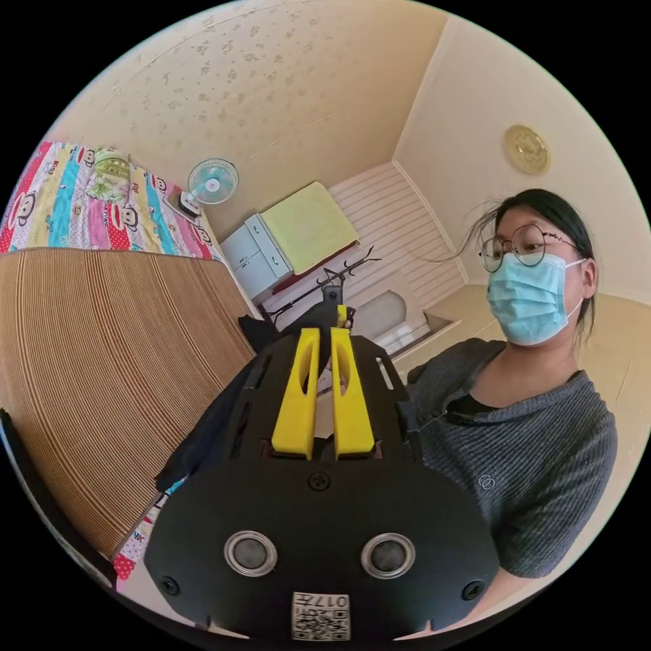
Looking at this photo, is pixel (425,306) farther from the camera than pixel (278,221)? Yes
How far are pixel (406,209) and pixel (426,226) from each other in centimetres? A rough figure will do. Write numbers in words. Forty-eight centimetres
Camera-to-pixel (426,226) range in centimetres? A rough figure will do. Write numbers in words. Two hundred ninety-three centimetres
